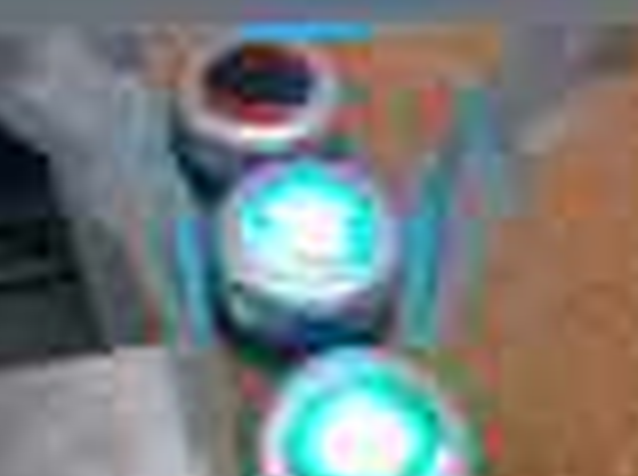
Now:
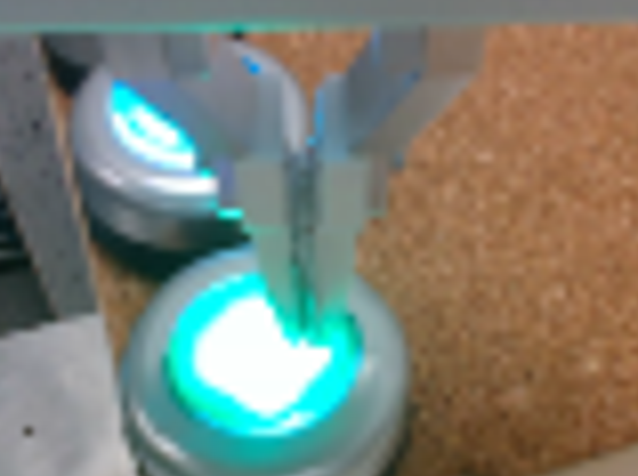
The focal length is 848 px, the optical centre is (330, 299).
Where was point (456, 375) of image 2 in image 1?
[510, 462]
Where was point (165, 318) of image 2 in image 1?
[284, 404]
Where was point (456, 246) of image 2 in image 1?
[514, 348]
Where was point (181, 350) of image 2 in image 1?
[298, 433]
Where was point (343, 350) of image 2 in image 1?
[426, 440]
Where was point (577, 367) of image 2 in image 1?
[612, 463]
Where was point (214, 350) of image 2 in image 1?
[323, 435]
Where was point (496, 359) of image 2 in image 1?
[545, 450]
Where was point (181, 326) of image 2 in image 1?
[298, 413]
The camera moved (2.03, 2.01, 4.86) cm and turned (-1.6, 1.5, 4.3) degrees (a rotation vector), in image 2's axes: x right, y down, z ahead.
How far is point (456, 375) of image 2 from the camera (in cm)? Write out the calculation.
In image 1: (510, 462)
Lens distortion: small
Without the rotation = (510, 462) rotated by (1.6, -1.5, -4.3) degrees = (497, 424)
Parallax in y = 424 − 375 = 49 px
Pixels from centre = 424 − 299 = 125 px
Depth = (focal length × move down − pixels from centre × move ahead) / parallax = (848 × 2.01 − 125 × 4.86) / 49 = (1704.48 − 607.5) / 49 = 1096.98 / 49 = 22.4 cm
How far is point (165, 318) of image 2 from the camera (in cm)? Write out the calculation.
In image 1: (284, 404)
Lens distortion: small
Without the rotation = (284, 404) rotated by (1.6, -1.5, -4.3) degrees = (269, 384)
Parallax in x = 269 − 165 = 104 px
Pixels from centre = 269 − 330 = -61 px
Depth = (focal length × move right − pixels from centre × move ahead) / parallax = (848 × 2.03 − (-61) × 4.86) / 104 = (1721.44 − (-296.46)) / 104 = 2017.9 / 104 = 19.4 cm
